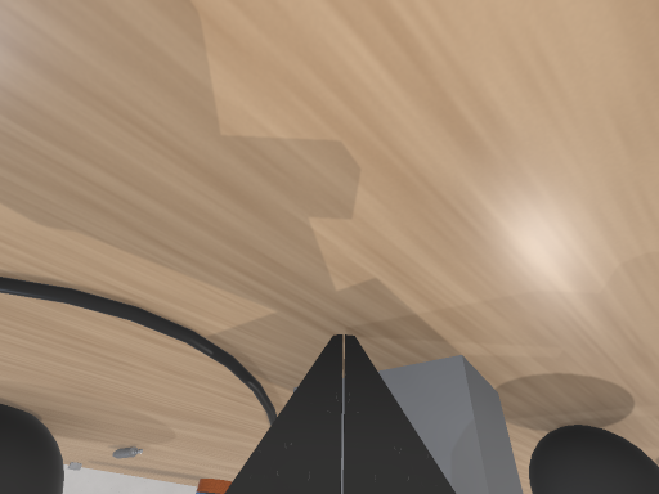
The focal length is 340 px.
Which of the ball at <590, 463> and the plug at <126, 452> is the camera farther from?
The plug.
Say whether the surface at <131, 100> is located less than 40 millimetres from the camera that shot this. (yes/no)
No.
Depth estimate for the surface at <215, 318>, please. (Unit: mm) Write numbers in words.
One hundred nineteen millimetres.
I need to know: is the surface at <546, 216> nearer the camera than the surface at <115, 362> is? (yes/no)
Yes.
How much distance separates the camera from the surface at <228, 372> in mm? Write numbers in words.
One hundred fifty-seven millimetres.
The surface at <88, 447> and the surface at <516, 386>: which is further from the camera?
The surface at <88, 447>.
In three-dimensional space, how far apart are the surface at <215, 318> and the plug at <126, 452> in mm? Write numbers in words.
Two hundred ninety-six millimetres.
